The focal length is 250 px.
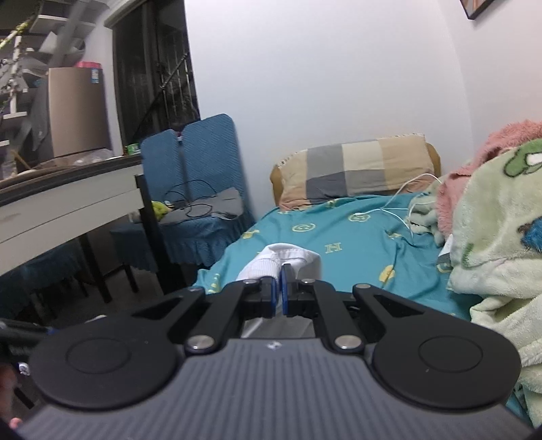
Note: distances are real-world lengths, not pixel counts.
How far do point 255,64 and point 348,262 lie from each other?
3.999 feet

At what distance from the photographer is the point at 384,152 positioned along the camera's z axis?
39.63 inches

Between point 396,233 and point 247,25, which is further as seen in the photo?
point 247,25

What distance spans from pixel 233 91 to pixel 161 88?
0.637 metres

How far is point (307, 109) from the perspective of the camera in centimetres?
124.7

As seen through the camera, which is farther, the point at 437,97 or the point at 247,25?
the point at 247,25

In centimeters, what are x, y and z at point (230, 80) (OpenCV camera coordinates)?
(-26.9, -77.2, 133.6)

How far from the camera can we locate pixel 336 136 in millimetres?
1233

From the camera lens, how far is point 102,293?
1263mm

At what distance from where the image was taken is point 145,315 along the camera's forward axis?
0.070 meters

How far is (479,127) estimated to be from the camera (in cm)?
91.1

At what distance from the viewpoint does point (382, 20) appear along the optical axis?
97.1cm

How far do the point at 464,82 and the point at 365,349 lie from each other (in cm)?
147.9

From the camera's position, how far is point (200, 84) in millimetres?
1403

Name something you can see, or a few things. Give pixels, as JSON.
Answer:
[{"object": "white garment", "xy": [288, 255]}, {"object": "white cable", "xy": [389, 212]}]

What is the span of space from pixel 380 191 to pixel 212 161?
963 mm

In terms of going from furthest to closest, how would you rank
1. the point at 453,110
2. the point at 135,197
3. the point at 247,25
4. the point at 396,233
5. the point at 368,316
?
the point at 247,25 → the point at 453,110 → the point at 135,197 → the point at 396,233 → the point at 368,316

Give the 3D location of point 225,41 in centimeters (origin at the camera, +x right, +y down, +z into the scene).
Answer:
(-30.6, -103.3, 126.5)
